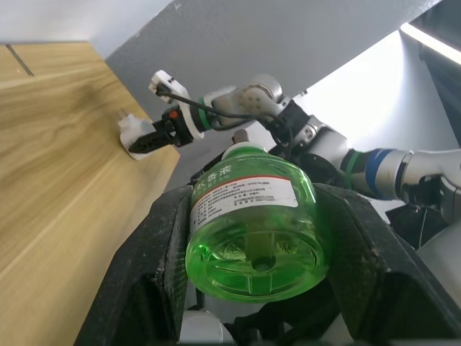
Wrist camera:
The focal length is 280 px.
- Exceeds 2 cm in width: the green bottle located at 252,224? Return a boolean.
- true
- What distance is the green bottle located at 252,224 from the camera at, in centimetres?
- 6.8 cm
